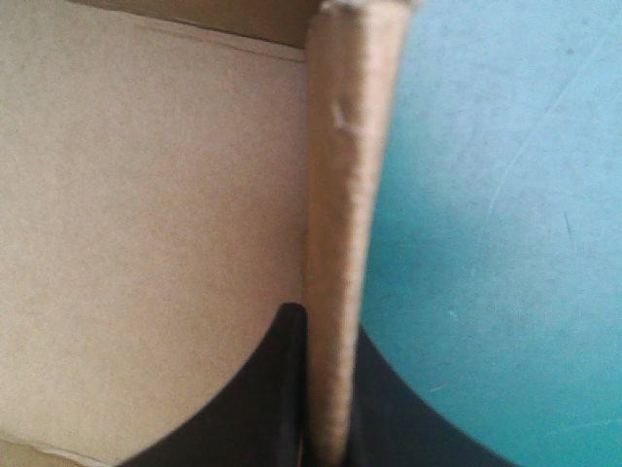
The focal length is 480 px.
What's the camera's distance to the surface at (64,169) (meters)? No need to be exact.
0.16 m
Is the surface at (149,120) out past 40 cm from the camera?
no
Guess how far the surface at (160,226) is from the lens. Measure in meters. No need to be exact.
0.16 m
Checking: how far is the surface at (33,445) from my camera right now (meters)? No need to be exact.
0.19 m
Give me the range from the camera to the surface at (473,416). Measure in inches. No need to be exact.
7 in
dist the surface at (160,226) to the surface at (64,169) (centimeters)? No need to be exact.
4 cm
